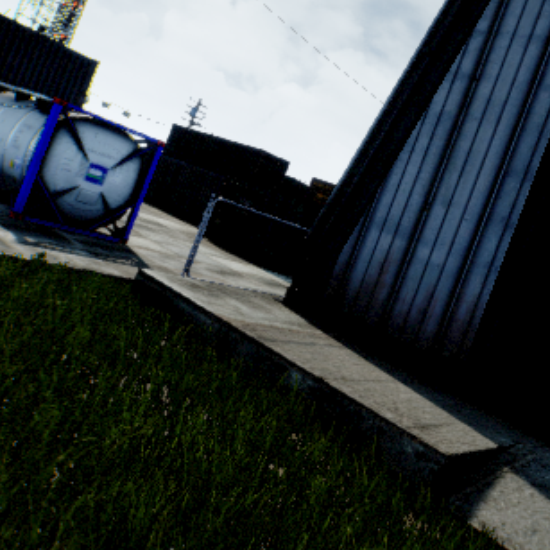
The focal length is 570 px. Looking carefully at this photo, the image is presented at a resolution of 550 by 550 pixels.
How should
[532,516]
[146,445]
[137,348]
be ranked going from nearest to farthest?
[146,445], [532,516], [137,348]

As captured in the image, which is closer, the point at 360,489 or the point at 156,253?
the point at 360,489

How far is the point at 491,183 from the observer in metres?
10.0

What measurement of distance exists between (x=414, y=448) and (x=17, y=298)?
5.70 m

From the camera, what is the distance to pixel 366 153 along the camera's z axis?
1197 cm

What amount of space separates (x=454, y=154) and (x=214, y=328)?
220 inches

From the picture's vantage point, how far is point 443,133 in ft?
36.0

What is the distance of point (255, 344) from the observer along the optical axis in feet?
28.5

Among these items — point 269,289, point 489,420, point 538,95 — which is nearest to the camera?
point 489,420

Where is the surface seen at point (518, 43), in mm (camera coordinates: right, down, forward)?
(4658, -4442, 10108)

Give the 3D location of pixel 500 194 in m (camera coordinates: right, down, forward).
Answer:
(4.14, -1.48, 9.88)

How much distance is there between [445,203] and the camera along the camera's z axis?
1067cm

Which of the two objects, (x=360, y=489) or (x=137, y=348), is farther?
(x=137, y=348)

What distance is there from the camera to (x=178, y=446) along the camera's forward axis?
206 inches

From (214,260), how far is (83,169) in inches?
231

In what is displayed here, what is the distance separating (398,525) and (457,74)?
895 centimetres

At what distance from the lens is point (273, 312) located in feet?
37.2

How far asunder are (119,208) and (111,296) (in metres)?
6.93

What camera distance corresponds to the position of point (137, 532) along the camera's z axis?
4048 millimetres

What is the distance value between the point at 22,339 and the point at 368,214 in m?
7.53

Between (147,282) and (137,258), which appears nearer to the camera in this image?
(147,282)

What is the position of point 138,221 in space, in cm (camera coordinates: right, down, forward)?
(-516, -221, 2403)

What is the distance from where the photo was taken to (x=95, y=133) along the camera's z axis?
50.9 ft
